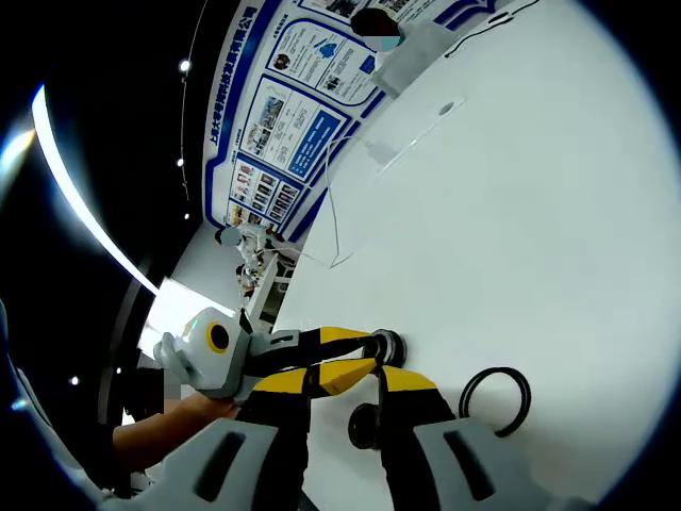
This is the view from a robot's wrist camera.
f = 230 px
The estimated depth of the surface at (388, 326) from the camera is 0.216 metres.
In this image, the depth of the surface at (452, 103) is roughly 0.296 metres.
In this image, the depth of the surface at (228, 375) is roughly 0.154 metres.
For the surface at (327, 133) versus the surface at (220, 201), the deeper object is the surface at (220, 201).
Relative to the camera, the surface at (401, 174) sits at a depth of 0.366 metres.
